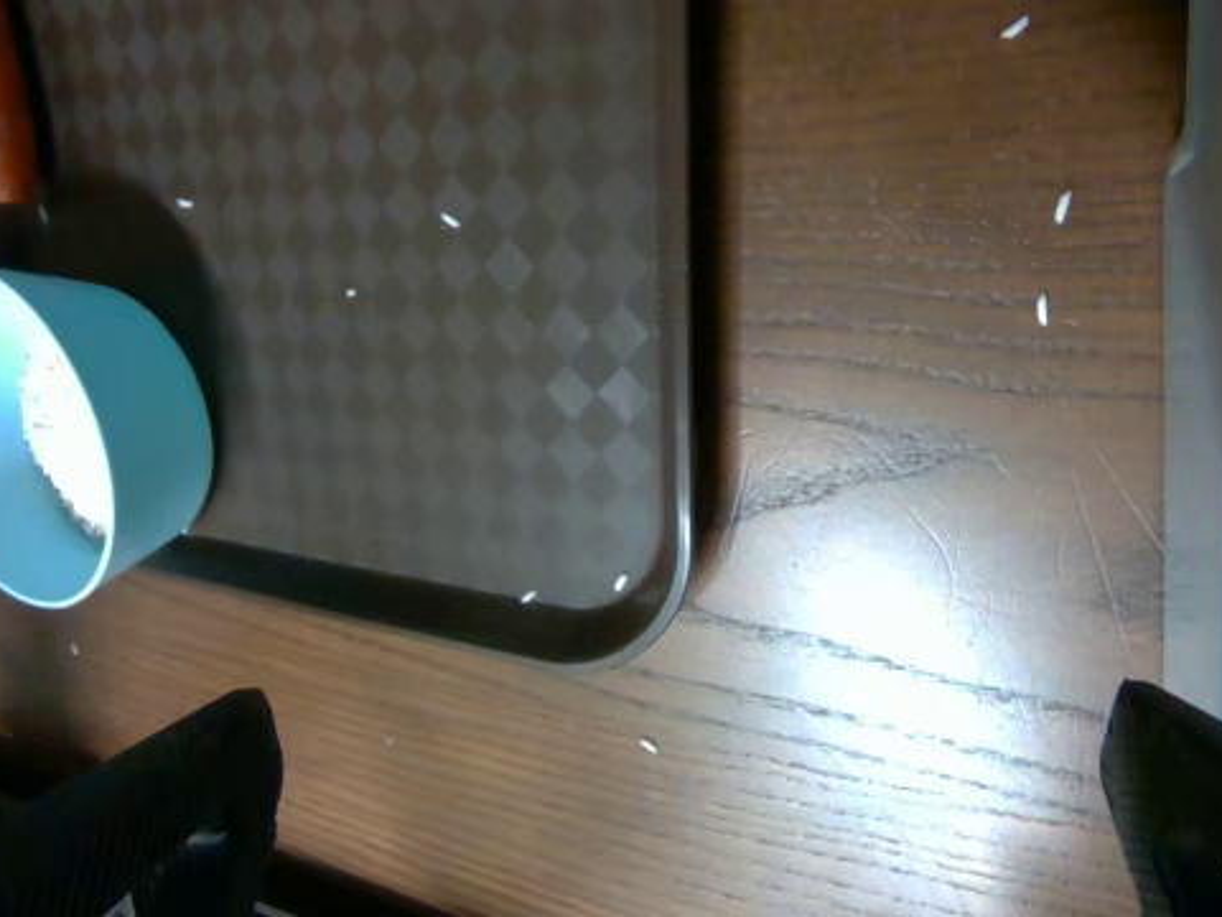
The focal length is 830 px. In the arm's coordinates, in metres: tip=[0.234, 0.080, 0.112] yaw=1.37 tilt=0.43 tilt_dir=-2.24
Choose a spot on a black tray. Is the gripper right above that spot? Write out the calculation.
Black tray: pixel (367, 179)
Where the gripper would land: (893, 483)
Error right in the image ≈ -0.159 m
Error up in the image ≈ 0.079 m
Image right, in the arm's axes = (cos(yaw), sin(yaw)) = (cos(1.37), sin(1.37)) = (0.199, 0.980)
Image up, in the arm's axes = (-sin(yaw), cos(yaw)) = (-0.980, 0.199)
Move = error right * image right + error up * image up = -0.159 * (0.199, 0.980) + 0.079 * (-0.980, 0.199) = (-0.109, -0.140) m
Target = tip + move = (0.234, 0.080) + (-0.109, -0.140) = (0.125, -0.060) m
Distance to move = sqrt((-0.109)^2 + (-0.140)^2) = 0.177 m
Lined up (within 0.02 m)? 0.177 >= 0.02, so no
